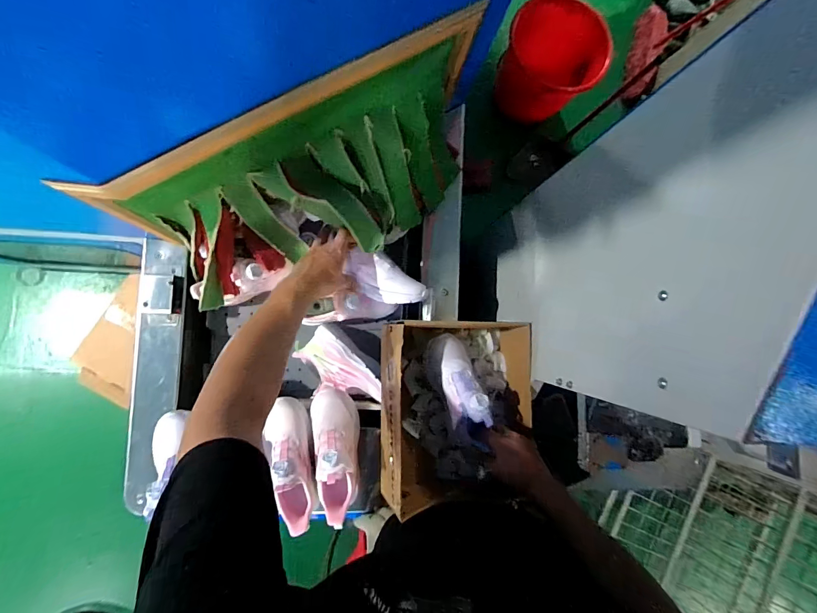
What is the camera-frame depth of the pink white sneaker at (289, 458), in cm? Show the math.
Opposite edges: (283, 396), (294, 537)
Actual size parallel to the image plane ≈ 23.6 cm
Apparent size = √((294 − 283)² + (537 − 396)²) = 141 px
Focal length ≈ 390 px
Depth = focal length × actual size / apparent size = 390 × 23.6 / 141 = 65.3 cm
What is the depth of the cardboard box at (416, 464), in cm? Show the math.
Opposite edges: (404, 321), (404, 519)
Actual size parallel to the image plane ≈ 36.2 cm
Apparent size = 519 − 321 = 198 px
Depth = focal length × actual size / apparent size = 390 × 36.2 / 198 = 71.3 cm
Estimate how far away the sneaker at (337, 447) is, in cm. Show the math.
Opposite edges: (329, 386), (341, 528)
Actual size parallel to the image plane ≈ 24.7 cm
Apparent size = √((341 − 329)² + (528 − 386)²) = 143 px
Depth = focal length × actual size / apparent size = 390 × 24.7 / 143 = 67.4 cm
